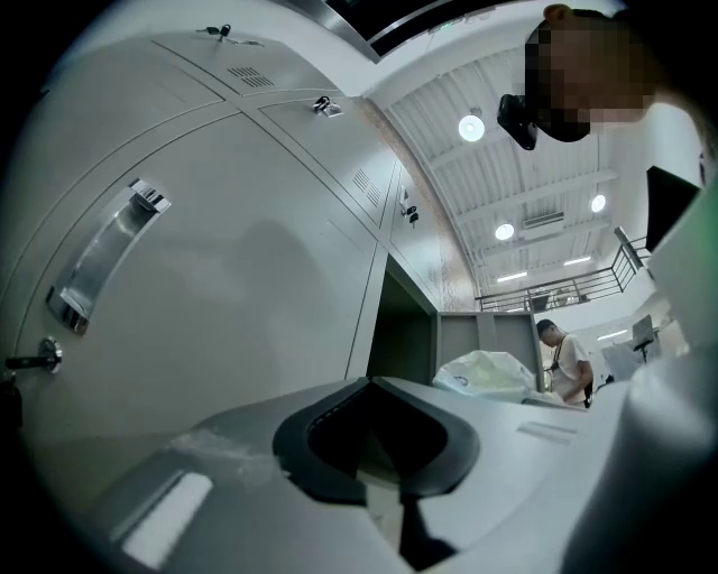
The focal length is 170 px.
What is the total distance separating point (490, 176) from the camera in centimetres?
284.0

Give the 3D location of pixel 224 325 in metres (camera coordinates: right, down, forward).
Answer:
(-0.091, 0.024, 0.094)

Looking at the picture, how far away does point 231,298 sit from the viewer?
0.101 metres

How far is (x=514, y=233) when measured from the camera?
354.1cm

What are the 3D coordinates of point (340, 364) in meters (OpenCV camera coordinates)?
(-0.021, 0.075, 0.159)

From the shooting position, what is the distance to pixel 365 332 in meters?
0.197

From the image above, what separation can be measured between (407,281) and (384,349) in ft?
0.760

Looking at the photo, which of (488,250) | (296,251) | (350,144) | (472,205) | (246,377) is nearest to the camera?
(246,377)

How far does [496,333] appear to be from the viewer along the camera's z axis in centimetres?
33.7

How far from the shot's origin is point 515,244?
368.2 cm

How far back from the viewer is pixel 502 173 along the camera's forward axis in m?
2.690

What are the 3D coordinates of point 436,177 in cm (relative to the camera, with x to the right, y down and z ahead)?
(169.2, -251.4, 321.6)

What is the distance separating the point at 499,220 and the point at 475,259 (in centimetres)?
130.7

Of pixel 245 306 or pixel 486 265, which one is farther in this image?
pixel 486 265

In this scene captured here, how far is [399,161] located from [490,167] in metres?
4.129

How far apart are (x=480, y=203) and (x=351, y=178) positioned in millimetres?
4700

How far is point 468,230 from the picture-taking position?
3958 mm

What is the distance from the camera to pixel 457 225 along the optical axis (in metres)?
3.826

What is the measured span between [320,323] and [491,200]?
496.1 centimetres

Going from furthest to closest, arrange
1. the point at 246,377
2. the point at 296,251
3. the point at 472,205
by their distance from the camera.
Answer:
the point at 472,205, the point at 296,251, the point at 246,377

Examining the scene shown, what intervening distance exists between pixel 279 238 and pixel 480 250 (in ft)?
18.051

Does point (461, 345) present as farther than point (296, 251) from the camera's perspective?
Yes

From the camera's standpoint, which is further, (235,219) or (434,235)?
(434,235)
